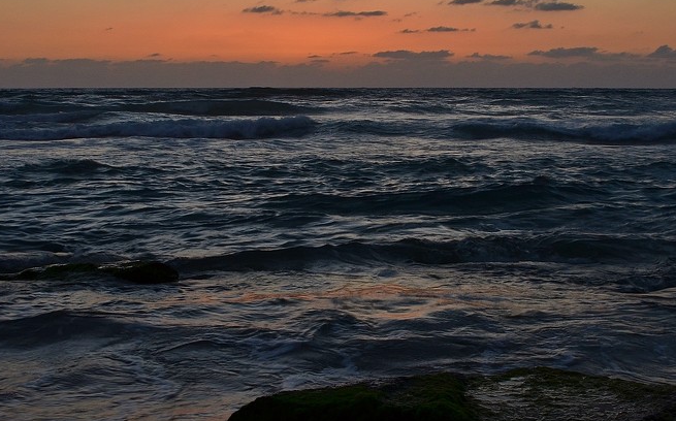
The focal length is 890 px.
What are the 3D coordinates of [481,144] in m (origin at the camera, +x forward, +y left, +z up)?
(24.90, -4.01, 1.83)

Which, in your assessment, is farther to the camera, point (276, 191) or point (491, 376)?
point (276, 191)

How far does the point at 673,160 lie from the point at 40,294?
1575 cm

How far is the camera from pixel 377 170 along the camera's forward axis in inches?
684

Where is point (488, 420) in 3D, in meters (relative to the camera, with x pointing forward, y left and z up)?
(4.23, -0.72, -1.00)

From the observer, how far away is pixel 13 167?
17.7m

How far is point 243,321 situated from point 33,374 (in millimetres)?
1757

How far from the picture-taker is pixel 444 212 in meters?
12.6

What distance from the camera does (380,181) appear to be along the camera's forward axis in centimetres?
1579

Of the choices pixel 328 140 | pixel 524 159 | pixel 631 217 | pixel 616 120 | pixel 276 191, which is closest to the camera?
pixel 631 217

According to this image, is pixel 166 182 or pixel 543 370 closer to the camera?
pixel 543 370

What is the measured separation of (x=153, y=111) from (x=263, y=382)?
31.2 meters

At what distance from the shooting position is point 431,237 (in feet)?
34.3

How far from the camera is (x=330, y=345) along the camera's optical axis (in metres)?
6.12

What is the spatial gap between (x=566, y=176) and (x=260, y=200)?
236 inches

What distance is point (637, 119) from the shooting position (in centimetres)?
3328

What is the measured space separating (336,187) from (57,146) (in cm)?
1137

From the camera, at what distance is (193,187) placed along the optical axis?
15185 millimetres

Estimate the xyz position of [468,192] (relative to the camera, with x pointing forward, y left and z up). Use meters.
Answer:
(13.85, -2.02, 0.28)

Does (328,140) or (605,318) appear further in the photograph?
(328,140)

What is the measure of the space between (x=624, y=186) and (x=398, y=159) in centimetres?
552

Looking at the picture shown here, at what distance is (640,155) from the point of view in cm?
2132

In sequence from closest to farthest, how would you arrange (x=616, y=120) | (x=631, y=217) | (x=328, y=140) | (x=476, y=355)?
(x=476, y=355) → (x=631, y=217) → (x=328, y=140) → (x=616, y=120)
